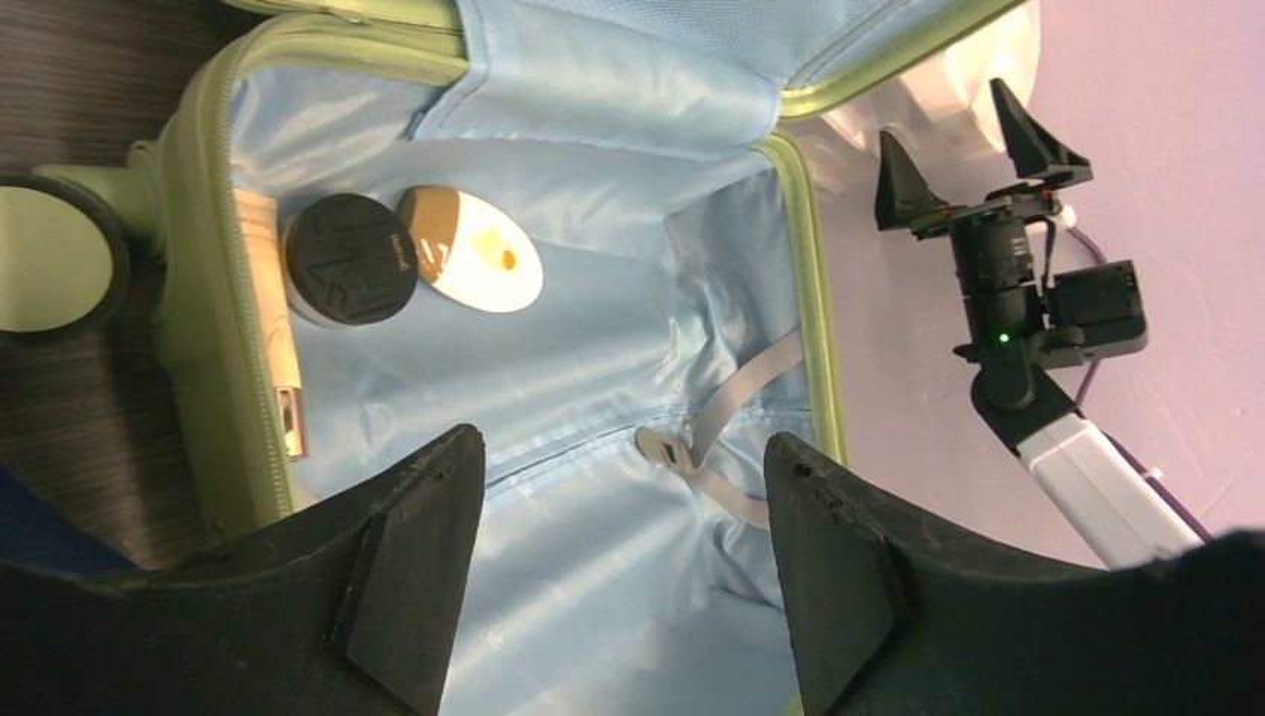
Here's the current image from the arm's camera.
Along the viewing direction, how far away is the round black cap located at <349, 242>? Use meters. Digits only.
0.304

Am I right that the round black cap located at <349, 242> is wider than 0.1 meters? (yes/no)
No.

